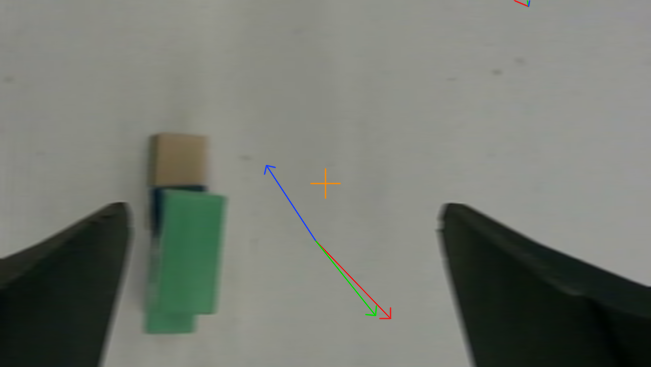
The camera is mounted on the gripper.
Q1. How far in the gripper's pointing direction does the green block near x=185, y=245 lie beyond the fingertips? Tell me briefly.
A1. Looks like 4.0 centimetres.

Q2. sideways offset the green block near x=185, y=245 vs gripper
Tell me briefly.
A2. Around 5.1 centimetres to the left.

